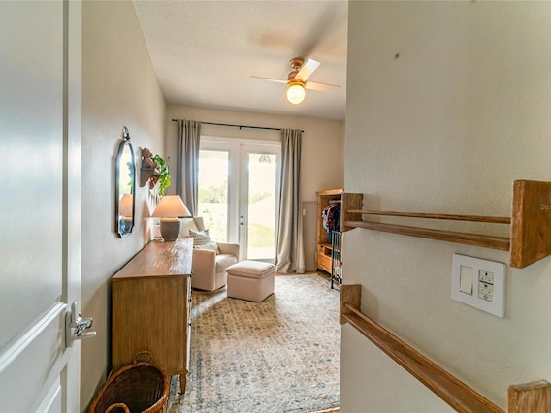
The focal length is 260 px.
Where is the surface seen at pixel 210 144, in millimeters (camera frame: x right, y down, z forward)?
(-1118, -1063, 4463)

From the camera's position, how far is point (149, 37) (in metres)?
2.45

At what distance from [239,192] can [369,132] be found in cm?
369

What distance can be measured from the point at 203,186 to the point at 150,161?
1908 mm

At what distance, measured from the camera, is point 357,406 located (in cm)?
109

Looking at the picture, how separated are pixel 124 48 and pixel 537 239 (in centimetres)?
236

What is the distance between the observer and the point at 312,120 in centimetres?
489

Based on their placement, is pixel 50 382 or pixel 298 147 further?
pixel 298 147

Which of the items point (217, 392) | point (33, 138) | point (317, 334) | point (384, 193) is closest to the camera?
point (33, 138)

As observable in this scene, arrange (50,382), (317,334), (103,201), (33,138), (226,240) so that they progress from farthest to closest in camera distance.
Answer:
(226,240)
(317,334)
(103,201)
(50,382)
(33,138)

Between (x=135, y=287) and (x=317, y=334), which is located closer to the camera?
(x=135, y=287)

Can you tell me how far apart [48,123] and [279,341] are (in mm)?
2350

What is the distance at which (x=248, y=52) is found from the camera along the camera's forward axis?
2.74 metres

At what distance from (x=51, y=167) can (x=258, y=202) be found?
4.12m

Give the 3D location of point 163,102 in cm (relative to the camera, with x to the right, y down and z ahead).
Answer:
(-171, -158, 390)

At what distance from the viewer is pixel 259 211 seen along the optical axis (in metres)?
4.73

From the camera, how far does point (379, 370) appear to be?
971 mm

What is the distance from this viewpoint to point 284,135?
4.67m

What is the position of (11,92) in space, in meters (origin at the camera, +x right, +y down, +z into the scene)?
(-0.48, -0.21, 0.46)

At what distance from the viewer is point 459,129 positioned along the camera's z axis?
0.70m

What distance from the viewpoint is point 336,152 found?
5.05 m

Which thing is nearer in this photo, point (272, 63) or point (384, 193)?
point (384, 193)

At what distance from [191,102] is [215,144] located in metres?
0.76
